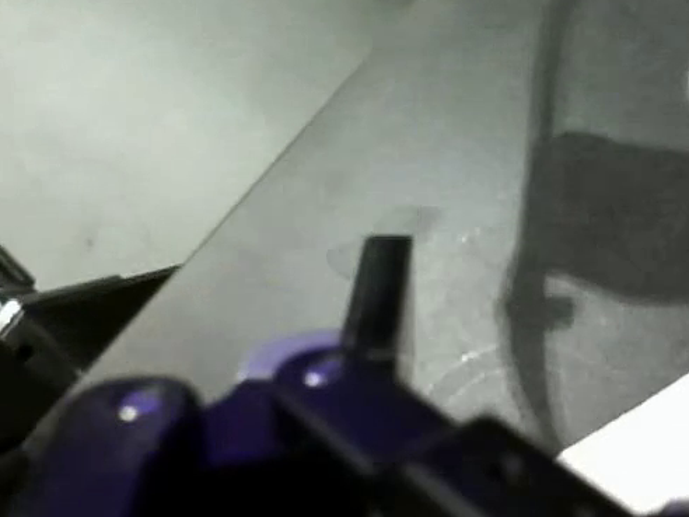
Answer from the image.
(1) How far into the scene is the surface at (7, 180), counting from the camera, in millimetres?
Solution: about 1336 millimetres
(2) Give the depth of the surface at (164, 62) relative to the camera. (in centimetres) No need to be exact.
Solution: about 125 centimetres
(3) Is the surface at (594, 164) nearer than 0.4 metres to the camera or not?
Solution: yes
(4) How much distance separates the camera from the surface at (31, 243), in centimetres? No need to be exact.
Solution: about 133 centimetres
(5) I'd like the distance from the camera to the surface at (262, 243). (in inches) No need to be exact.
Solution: about 11 inches
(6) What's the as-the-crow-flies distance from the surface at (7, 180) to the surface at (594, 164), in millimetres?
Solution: about 1195 millimetres
